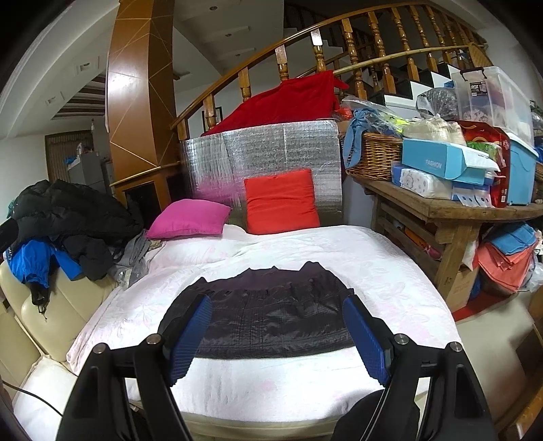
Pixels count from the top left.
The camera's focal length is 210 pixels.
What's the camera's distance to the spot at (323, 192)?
~1266 millimeters
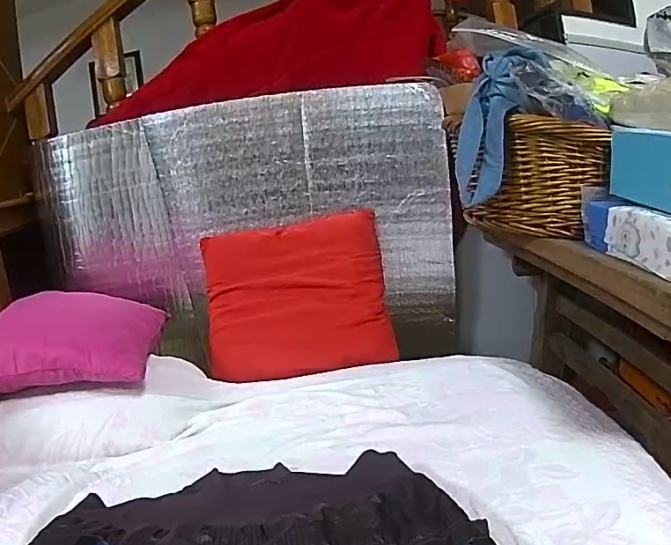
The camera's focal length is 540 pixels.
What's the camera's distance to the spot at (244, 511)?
~585 millimeters
